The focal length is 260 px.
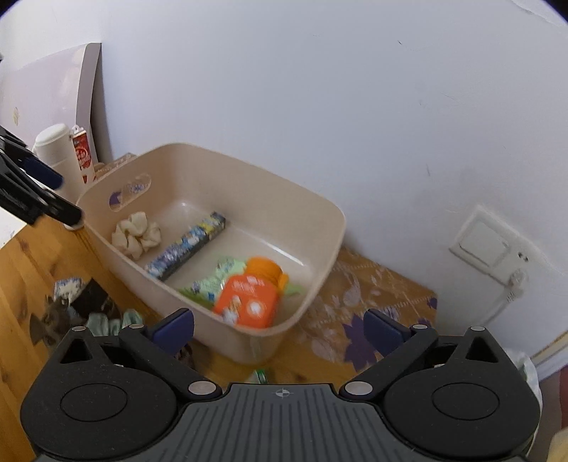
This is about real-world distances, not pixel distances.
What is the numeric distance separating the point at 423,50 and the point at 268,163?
0.997 ft

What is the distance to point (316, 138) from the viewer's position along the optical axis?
0.361m

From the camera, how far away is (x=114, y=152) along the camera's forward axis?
23.04 inches

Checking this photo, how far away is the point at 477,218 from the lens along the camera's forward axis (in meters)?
0.299

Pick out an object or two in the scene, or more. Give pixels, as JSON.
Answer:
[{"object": "wooden desk", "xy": [25, 270]}]

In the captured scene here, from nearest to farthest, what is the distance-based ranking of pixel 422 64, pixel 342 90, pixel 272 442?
pixel 272 442
pixel 422 64
pixel 342 90

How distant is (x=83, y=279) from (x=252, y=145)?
0.348m

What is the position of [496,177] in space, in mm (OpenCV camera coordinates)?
(282, -101, 253)

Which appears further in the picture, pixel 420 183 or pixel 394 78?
pixel 420 183

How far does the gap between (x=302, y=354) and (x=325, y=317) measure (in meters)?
0.064

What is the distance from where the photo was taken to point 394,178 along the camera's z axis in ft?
1.108

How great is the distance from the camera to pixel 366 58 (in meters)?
0.251

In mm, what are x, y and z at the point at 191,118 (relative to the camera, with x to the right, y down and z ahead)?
(-172, -258, 438)

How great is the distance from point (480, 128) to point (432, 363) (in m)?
0.313

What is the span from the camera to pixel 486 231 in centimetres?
29.9

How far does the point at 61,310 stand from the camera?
0.763ft

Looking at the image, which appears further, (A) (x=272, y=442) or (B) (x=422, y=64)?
(B) (x=422, y=64)

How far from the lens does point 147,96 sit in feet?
1.420
